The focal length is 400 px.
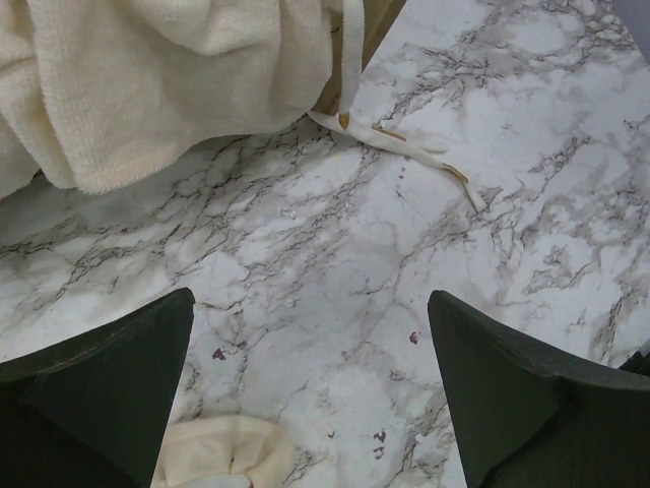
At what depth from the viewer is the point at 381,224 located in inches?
13.11

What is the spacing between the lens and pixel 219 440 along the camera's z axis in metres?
0.25

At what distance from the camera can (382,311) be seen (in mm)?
319

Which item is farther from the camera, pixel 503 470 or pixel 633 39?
pixel 633 39

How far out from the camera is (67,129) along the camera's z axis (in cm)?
14.8

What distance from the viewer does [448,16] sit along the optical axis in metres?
0.40

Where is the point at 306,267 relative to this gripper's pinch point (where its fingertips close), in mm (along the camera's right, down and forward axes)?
(-10, -4, 158)

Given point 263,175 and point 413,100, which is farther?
point 413,100

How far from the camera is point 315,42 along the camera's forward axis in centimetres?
18.5

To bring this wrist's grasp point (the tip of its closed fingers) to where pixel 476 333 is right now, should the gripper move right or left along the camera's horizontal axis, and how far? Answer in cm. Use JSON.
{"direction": "right", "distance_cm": 4.5}

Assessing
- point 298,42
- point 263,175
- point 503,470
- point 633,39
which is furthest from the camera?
point 633,39

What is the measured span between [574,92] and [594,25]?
0.343 ft

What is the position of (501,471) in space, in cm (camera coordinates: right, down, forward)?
(3.9, 5.0, 8.9)

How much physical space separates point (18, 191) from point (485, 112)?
1.292 feet

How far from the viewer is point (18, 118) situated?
14.4cm

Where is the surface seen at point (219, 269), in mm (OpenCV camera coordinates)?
(-78, 15, 288)

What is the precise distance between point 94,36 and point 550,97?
43.4 centimetres

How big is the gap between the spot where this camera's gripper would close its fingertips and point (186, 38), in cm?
11.6

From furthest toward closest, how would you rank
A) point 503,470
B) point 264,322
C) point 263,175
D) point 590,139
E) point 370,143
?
point 590,139
point 370,143
point 263,175
point 264,322
point 503,470

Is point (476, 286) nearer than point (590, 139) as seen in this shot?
Yes

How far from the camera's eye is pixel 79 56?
140mm

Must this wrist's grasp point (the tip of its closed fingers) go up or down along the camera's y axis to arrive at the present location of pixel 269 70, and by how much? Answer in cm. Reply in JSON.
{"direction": "up", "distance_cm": 10.3}

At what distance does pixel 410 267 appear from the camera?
334 millimetres

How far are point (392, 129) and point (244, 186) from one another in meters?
0.14

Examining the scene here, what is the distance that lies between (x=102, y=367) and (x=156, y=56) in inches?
5.25

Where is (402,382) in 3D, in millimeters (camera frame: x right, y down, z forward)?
(59, 105, 313)

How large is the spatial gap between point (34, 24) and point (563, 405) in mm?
182
